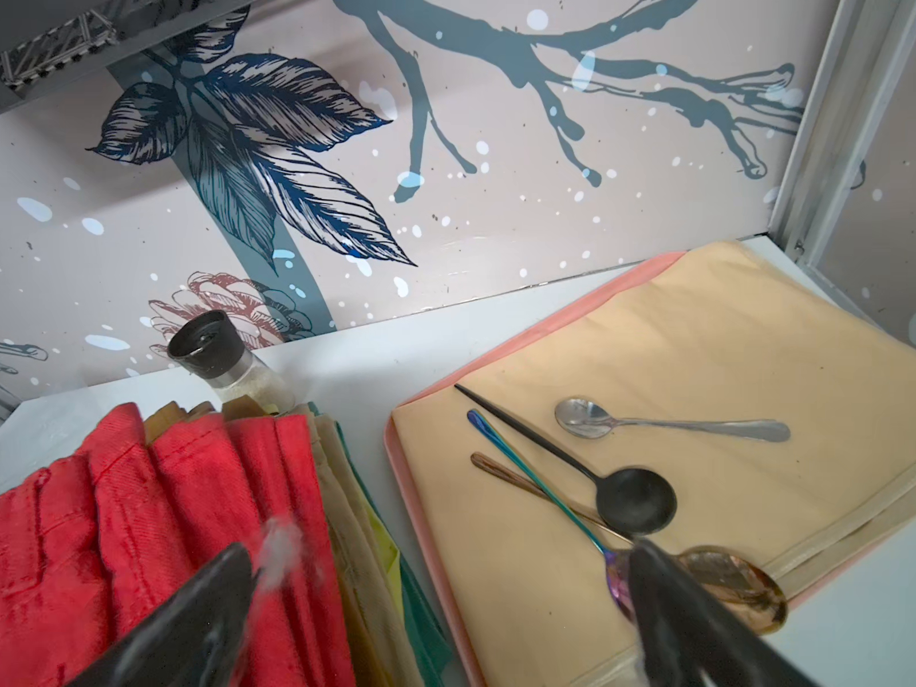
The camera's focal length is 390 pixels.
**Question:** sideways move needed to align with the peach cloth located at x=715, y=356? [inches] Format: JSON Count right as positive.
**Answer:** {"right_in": 9.7}

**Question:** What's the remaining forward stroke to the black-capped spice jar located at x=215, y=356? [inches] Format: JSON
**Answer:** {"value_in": 10.1}

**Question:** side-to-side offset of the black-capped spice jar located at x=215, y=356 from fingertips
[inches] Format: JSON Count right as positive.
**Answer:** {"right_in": -8.3}

